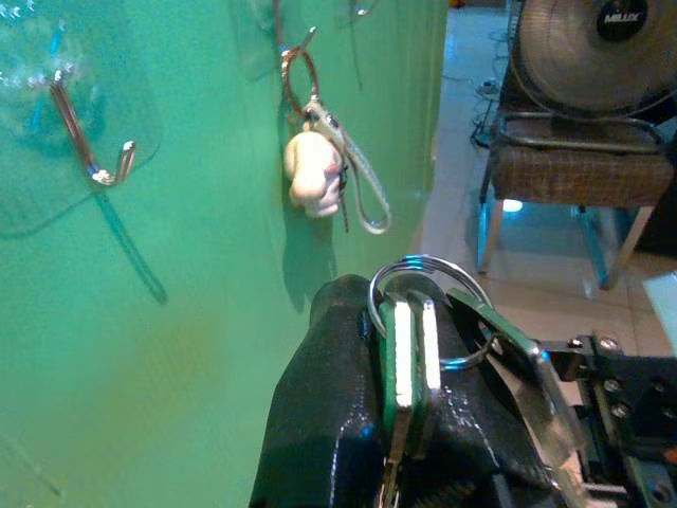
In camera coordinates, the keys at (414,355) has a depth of 6.4 centimeters.
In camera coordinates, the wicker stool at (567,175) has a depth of 88.4 centimeters.
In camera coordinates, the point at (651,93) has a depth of 85.5 centimeters.
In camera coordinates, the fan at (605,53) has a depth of 83.5 centimeters.
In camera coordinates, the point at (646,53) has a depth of 81.6 centimeters.
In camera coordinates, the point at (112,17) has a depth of 18.2 centimeters.
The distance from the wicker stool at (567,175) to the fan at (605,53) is 23.9 centimeters.
